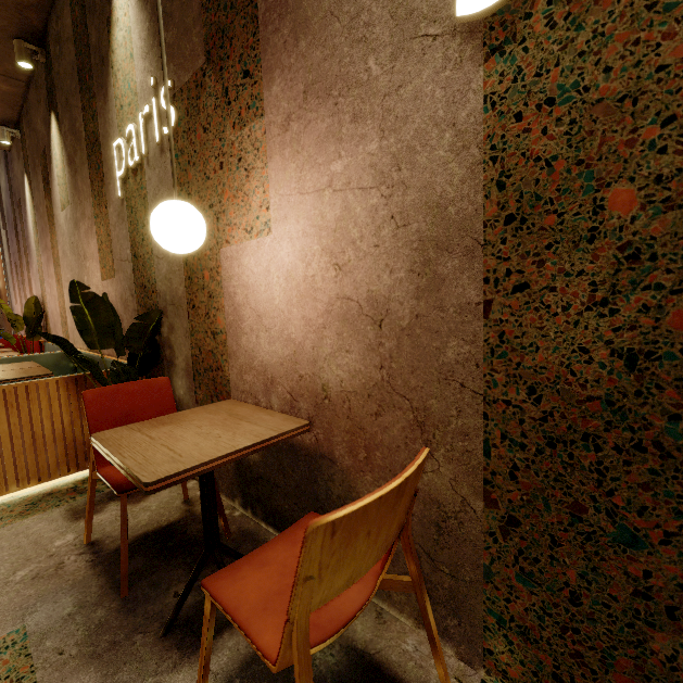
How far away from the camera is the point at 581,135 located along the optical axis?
2.71 feet

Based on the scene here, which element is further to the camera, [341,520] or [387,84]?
[387,84]

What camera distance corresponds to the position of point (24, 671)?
1255 mm

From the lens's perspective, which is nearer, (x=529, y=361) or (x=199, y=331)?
(x=529, y=361)

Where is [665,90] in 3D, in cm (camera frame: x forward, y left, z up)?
(72, -68, 53)

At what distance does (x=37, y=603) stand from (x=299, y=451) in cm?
131

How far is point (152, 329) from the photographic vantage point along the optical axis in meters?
2.59

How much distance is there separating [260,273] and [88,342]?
5.09 feet

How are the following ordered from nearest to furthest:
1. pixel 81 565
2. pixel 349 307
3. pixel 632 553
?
1. pixel 632 553
2. pixel 349 307
3. pixel 81 565

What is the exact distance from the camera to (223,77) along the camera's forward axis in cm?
180

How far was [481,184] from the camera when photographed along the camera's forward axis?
3.26ft

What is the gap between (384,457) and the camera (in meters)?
1.35

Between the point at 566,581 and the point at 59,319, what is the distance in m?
6.88

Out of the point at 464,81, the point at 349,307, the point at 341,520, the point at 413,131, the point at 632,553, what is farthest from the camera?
the point at 349,307

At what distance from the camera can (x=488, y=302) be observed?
1.02 m

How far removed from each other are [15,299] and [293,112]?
1148 cm

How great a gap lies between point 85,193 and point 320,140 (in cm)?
365

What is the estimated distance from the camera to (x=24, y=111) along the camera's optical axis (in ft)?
18.3

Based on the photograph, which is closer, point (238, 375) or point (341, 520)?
point (341, 520)

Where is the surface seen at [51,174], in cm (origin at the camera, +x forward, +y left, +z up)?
(475, 394, 227)

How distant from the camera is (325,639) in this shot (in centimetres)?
86

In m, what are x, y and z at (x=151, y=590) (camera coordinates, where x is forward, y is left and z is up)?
(1.59, 0.86, -1.13)

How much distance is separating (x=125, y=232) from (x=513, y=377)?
330cm
